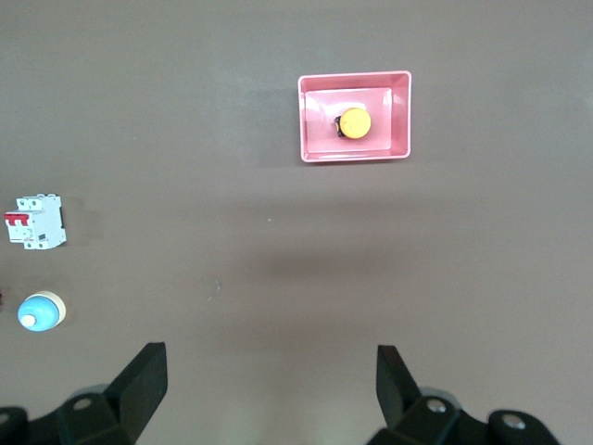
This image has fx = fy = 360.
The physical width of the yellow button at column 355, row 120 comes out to 39mm.
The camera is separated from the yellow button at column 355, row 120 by 450mm.
